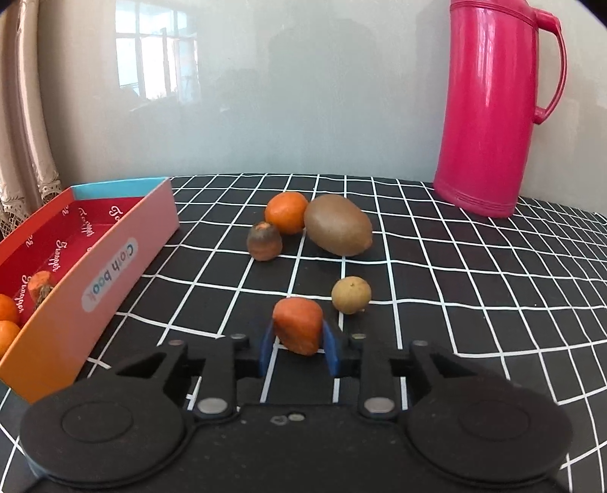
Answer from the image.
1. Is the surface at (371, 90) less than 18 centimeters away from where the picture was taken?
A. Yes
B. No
B.
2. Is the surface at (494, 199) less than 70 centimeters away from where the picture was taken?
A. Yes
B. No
A.
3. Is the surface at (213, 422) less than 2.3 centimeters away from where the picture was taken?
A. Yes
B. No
B.
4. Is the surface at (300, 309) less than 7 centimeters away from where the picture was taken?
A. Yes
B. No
B.
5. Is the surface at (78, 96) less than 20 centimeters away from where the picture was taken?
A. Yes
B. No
B.
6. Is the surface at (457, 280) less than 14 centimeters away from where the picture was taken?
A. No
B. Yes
A.
